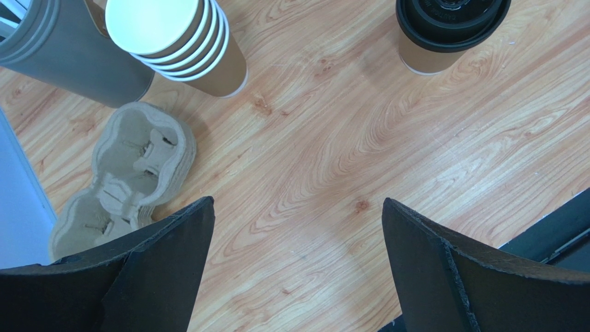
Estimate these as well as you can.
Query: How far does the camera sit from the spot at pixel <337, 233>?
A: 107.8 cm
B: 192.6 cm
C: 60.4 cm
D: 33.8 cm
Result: D
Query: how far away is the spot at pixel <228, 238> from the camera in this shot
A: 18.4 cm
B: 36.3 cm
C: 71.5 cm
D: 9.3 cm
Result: B
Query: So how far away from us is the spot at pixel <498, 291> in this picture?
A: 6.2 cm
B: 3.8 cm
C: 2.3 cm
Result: A
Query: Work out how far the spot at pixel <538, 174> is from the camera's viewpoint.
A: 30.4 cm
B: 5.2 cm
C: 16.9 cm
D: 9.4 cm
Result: A
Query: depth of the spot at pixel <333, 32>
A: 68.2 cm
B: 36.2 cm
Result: B
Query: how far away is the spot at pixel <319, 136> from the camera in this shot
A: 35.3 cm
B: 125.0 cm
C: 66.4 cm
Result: A
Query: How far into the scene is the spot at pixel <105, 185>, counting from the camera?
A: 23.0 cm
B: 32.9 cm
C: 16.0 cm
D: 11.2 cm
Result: B
